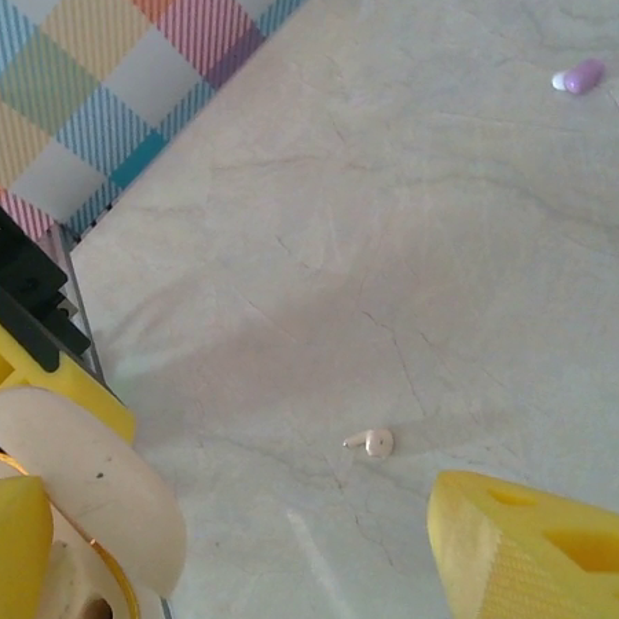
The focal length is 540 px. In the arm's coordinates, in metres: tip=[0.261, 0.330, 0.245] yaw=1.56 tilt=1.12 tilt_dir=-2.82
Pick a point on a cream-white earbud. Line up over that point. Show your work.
Cream-white earbud: pixel (377, 442)
Spot straight below the gripper: (514, 584)
Error right in the picture ≈ -0.054 m
Error up in the picture ≈ 0.076 m
Picture right, in the arm's axes = (cos(yaw), sin(yaw)) = (cos(1.56), sin(1.56)) = (0.011, 1.000)
Picture up, in the arm's axes = (-sin(yaw), cos(yaw)) = (-1.000, 0.011)
Move = error right × picture right + error up × picture up = -0.054 × (0.011, 1.000) + 0.076 × (-1.000, 0.011) = (-0.077, -0.053) m
New position = tip + move = (0.261, 0.330) + (-0.077, -0.053) = (0.184, 0.277) m
Length of the move = √((-0.077)² + (-0.053)²) = 0.093 m
Already lined up (within 0.02 m)? 0.093 ≥ 0.02, so no
